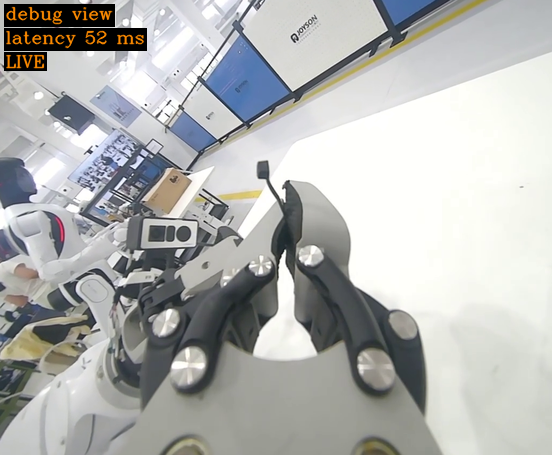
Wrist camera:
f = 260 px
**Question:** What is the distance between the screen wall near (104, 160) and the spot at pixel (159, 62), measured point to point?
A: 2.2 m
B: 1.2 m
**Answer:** A

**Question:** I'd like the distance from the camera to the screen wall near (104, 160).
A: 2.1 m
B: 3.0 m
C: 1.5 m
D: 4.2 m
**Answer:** D

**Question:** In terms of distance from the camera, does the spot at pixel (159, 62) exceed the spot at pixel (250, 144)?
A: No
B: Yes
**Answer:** B

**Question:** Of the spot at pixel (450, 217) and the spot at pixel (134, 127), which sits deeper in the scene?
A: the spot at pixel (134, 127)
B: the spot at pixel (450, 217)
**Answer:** A

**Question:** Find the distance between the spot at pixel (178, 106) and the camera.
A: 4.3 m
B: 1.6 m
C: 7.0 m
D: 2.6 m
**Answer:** A

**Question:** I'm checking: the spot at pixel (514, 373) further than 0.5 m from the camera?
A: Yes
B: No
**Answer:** B

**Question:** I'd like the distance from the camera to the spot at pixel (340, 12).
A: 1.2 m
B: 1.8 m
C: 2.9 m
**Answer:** B

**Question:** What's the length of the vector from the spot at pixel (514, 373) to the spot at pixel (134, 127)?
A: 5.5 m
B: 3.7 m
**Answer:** A

